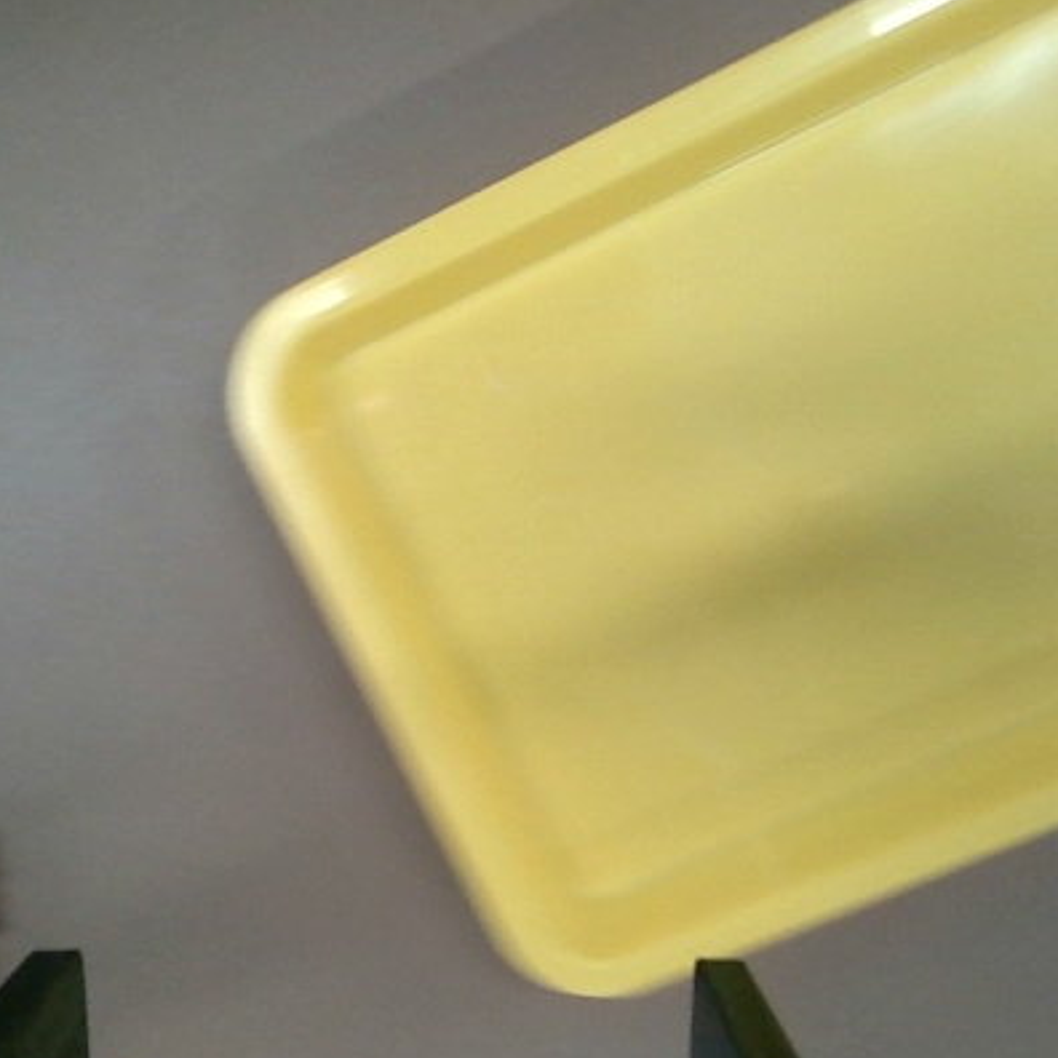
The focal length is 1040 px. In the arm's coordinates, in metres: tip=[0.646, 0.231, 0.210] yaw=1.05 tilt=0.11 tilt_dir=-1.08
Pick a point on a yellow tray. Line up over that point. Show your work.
Yellow tray: at (789, 492)
Going straight down, the gripper lands at: (463, 649)
Offset right in the image ≈ 0.112 m
Offset up in the image ≈ 0.054 m
Image right, in the arm's axes = (cos(yaw), sin(yaw)) = (cos(1.05), sin(1.05)) = (0.498, 0.867)
Image up, in the arm's axes = (-sin(yaw), cos(yaw)) = (-0.867, 0.498)
Move = offset right · image right + offset up · image up = 0.112 · (0.498, 0.867) + 0.054 · (-0.867, 0.498) = (0.009, 0.124) m
Target = tip + move = (0.646, 0.231) + (0.009, 0.124) = (0.655, 0.355) m
Length of the move = √(0.009² + 0.124²) = 0.124 m
Lined up already (within 0.02 m)? 0.124 ≥ 0.02, so no
